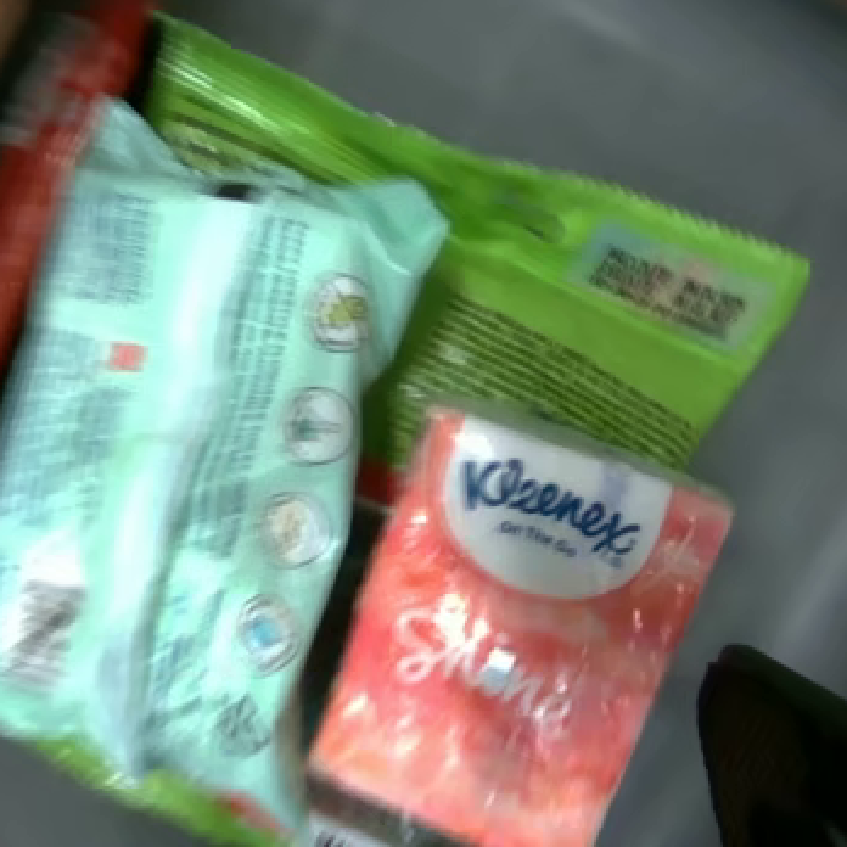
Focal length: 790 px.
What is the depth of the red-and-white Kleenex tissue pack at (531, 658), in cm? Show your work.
Physical size ≈ 5.0 cm
Opposite edges: (364, 593), (647, 704)
Apparent size = √((647 − 364)² + (704 − 593)²) = 304 px
Distance = focal length × physical size ÷ apparent size = 790 × 5.0 ÷ 304 = 13.0 cm
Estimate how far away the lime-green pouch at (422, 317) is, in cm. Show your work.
Physical size ≈ 6.7 cm
Opposite edges: (366, 467), (482, 160)
Apparent size = √((482 − 366)² + (467 − 160)²) = 328 px
Distance = focal length × physical size ÷ apparent size = 790 × 6.7 ÷ 328 = 16.1 cm
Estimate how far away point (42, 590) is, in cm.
15.5
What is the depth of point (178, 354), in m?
0.14
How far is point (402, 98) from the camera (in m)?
0.18
